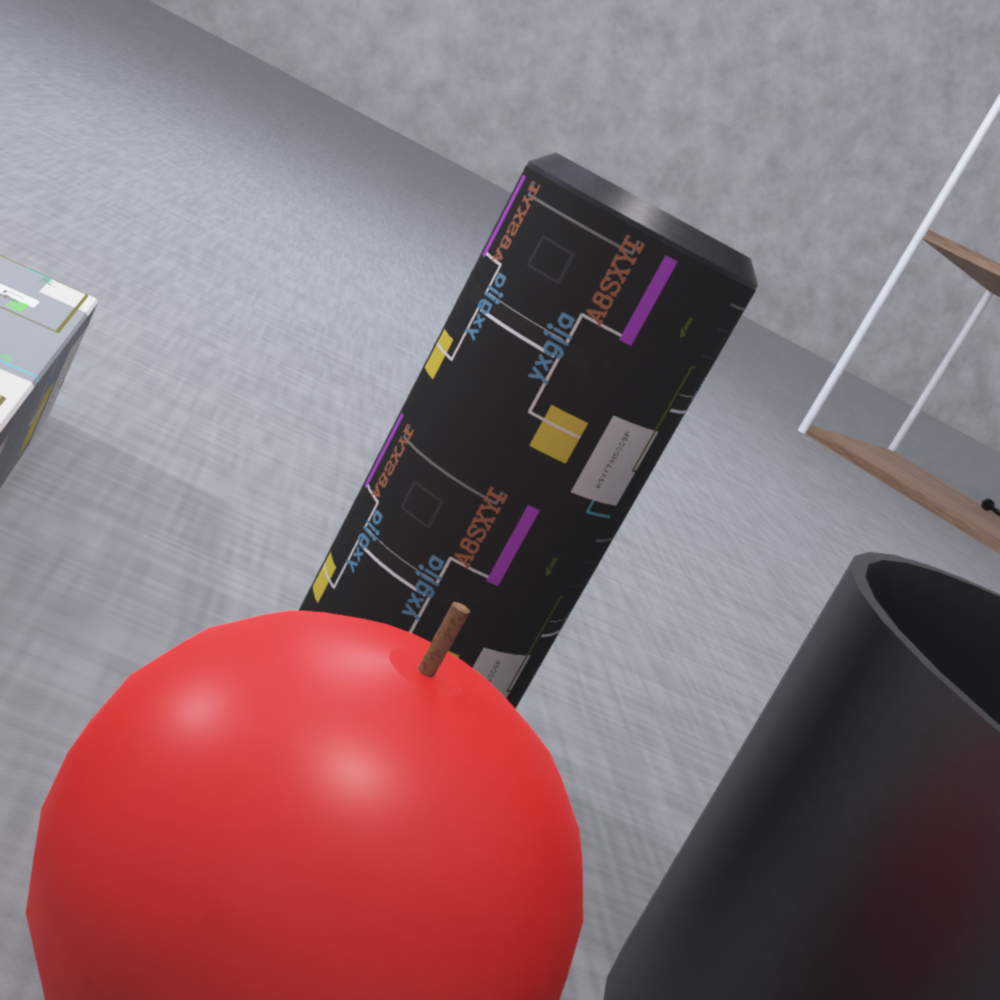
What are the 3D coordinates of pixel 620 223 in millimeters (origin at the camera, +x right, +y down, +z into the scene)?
(22, -51, 238)

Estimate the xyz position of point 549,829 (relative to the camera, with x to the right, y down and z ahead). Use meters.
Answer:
(0.006, 0.042, 0.163)

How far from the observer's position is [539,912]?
0.514ft

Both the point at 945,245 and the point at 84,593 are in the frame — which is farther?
the point at 945,245

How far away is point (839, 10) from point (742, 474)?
8.213 feet

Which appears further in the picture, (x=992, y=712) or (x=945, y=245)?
(x=945, y=245)

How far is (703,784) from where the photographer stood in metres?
0.369

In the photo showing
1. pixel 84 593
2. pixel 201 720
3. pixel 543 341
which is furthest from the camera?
pixel 84 593

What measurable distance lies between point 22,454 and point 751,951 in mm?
231

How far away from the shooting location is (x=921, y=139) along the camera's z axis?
317.3 cm

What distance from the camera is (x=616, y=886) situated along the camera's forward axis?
0.290 m

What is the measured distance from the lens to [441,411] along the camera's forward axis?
0.256 m

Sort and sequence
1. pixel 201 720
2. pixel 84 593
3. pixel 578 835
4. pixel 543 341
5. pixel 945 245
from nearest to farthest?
pixel 201 720 → pixel 578 835 → pixel 543 341 → pixel 84 593 → pixel 945 245

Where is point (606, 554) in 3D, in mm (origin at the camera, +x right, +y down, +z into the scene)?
(45, 23, 543)

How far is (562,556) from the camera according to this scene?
260 millimetres

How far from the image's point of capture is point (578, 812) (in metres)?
0.314

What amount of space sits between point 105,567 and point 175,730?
166mm

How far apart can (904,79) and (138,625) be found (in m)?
3.199

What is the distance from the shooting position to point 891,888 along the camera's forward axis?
0.183m

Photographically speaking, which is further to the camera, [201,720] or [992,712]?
[992,712]

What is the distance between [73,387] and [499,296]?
0.685ft

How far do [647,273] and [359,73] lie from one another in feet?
9.698

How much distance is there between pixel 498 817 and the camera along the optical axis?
0.156 metres
